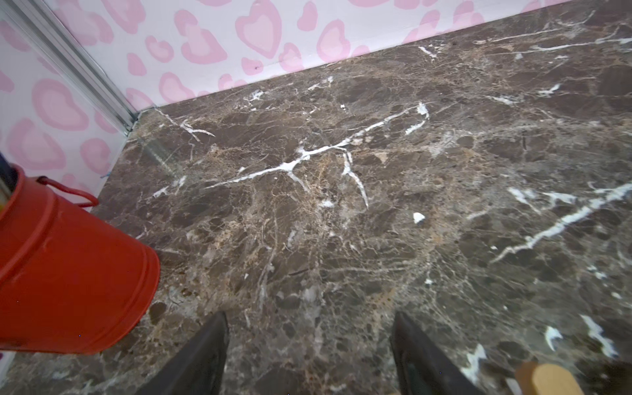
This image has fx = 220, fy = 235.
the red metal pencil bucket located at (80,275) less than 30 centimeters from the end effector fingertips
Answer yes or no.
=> yes
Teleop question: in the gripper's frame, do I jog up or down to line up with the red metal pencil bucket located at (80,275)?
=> down
